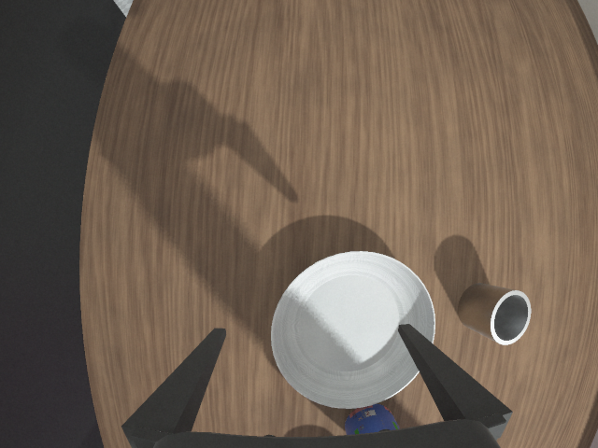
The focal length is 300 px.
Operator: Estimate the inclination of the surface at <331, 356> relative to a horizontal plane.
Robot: 0°
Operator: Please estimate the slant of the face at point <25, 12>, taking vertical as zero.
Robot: 0°
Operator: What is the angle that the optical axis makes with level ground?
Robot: 87°
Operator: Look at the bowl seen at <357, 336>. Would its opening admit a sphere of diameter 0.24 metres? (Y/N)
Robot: N
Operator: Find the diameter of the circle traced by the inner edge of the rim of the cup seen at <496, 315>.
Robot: 0.04 metres
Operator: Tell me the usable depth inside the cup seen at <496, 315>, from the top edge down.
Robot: 0.06 metres
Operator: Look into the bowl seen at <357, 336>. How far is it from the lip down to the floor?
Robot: 0.03 metres
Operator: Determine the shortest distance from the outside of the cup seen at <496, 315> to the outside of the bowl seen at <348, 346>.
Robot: 0.05 metres
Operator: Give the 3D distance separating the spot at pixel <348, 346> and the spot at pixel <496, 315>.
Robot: 0.17 metres
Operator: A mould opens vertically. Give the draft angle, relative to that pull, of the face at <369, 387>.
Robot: 37°
